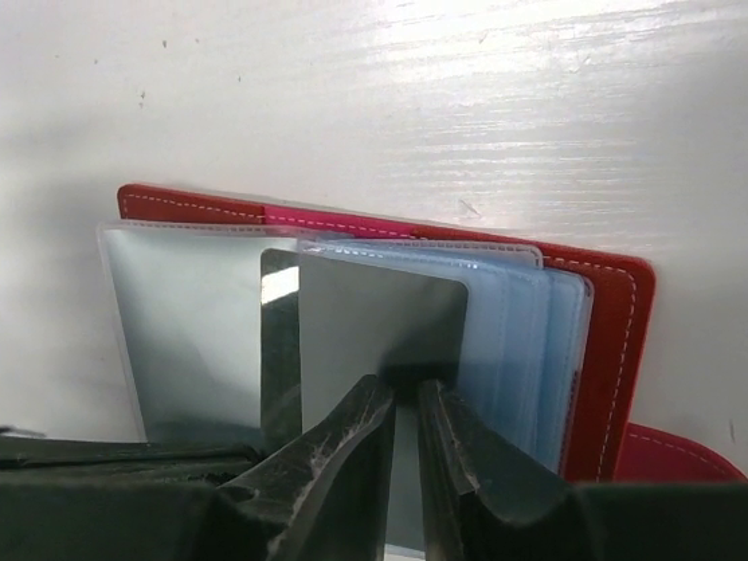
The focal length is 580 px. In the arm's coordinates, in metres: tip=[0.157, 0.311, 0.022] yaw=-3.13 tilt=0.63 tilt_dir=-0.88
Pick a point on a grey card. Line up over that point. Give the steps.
Grey card: at (379, 314)
Going straight down, the gripper lands at: (409, 386)
Gap right in the picture: about -0.009 m
Gap up in the picture: about 0.018 m
Picture right, in the arm's axes = (cos(yaw), sin(yaw)) = (cos(-3.13), sin(-3.13)) = (-1.000, -0.012)
Picture up, in the arm's axes = (-sin(yaw), cos(yaw)) = (0.012, -1.000)
Move = gap right * picture right + gap up * picture up = -0.009 * (-1.000, -0.012) + 0.018 * (0.012, -1.000) = (0.009, -0.018) m
Goal = tip + move = (0.157, 0.311) + (0.009, -0.018) = (0.166, 0.293) m
Distance to move = sqrt(0.009^2 + (-0.018)^2) = 0.02012 m
Lined up before moving (within 0.02 m)? 0.02012 >= 0.02, so no
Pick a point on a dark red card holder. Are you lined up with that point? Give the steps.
Dark red card holder: at (615, 450)
Going straight down, the gripper lands at: (409, 386)
Gap right in the picture: about 0.053 m
Gap up in the picture: about -0.009 m
Picture right, in the arm's axes = (cos(yaw), sin(yaw)) = (cos(-3.13), sin(-3.13)) = (-1.000, -0.012)
Picture up, in the arm's axes = (-sin(yaw), cos(yaw)) = (0.012, -1.000)
Move = gap right * picture right + gap up * picture up = 0.053 * (-1.000, -0.012) + (-0.009) * (0.012, -1.000) = (-0.053, 0.008) m
Goal = tip + move = (0.157, 0.311) + (-0.053, 0.008) = (0.104, 0.319) m
Distance to move = sqrt((-0.053)^2 + 0.008^2) = 0.054 m
Lined up (within 0.02 m)? 0.054 >= 0.02, so no
